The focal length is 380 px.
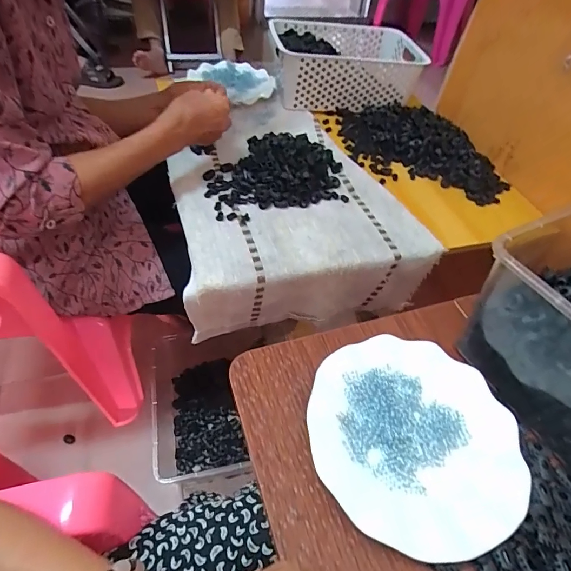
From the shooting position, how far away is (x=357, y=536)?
0.999ft

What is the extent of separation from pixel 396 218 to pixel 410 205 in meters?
0.108

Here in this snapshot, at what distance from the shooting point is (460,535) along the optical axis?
288mm

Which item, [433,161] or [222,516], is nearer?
[222,516]

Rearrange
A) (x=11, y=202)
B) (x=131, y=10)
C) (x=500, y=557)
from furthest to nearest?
(x=131, y=10) > (x=11, y=202) > (x=500, y=557)

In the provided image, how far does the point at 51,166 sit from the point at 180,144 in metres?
0.170

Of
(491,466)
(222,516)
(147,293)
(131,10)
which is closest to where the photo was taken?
(491,466)

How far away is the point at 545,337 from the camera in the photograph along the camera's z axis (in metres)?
0.366

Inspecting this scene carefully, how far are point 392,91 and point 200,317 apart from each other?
61.0cm

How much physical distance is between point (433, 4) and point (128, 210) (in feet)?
8.340

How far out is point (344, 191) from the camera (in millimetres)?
624

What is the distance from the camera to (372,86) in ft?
2.530

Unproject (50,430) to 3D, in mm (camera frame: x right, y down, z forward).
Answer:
(-502, 309, 812)

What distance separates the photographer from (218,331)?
56.1 cm

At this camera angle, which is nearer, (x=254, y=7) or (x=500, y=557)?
(x=500, y=557)

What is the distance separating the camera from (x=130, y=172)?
0.536 metres

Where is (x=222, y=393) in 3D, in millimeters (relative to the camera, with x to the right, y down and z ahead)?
(-142, 243, 858)

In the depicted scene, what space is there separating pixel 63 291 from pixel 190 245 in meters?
0.221

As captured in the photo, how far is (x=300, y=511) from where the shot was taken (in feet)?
1.017

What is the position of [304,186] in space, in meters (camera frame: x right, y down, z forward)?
(0.030, -0.157, 0.601)

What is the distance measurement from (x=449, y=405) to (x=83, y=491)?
0.345m

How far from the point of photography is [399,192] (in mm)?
670

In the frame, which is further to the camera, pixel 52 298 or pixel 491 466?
pixel 52 298
